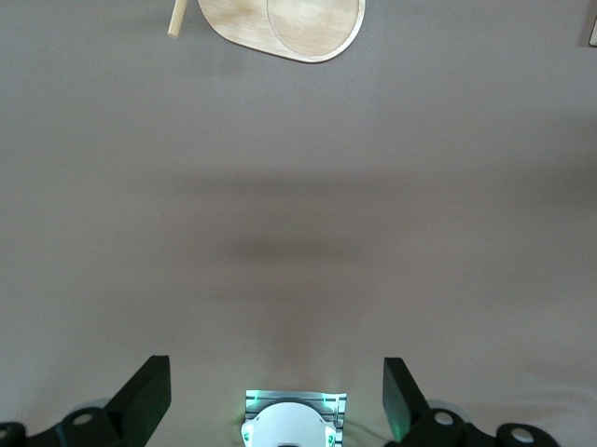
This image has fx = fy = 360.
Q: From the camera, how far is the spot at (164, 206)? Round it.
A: 56 cm
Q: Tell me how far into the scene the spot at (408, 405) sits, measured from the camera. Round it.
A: 11 cm
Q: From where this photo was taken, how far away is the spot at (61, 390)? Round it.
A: 69 cm
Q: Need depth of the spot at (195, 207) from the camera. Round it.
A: 56 cm
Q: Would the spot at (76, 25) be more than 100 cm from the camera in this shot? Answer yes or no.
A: no
